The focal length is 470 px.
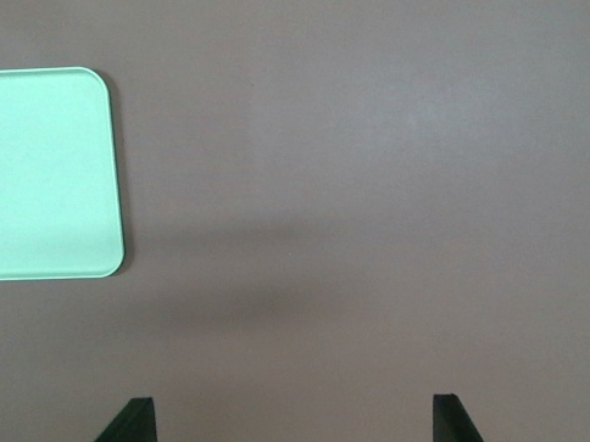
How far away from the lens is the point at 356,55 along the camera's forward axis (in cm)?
57.1

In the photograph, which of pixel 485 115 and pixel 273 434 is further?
pixel 273 434

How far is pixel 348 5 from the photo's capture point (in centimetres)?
56.5

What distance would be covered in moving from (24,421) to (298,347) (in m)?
0.406

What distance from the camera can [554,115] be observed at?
0.556 m

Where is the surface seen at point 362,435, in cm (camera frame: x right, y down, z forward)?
(9.3, 29.5, 63.5)

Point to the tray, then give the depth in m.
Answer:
[18,175], 0.630 m

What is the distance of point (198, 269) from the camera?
0.627 metres

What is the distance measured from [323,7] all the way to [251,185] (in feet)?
0.762

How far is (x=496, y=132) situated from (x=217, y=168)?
0.350 m

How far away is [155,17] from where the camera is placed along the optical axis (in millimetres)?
590

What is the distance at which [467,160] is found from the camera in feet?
1.882

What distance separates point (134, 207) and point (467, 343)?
470 mm

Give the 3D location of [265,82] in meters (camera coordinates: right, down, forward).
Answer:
(-0.036, -0.171, 0.586)

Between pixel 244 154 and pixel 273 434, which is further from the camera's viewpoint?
pixel 273 434

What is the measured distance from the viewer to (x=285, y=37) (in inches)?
22.71

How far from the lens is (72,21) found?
600mm

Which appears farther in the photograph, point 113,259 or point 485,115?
point 113,259
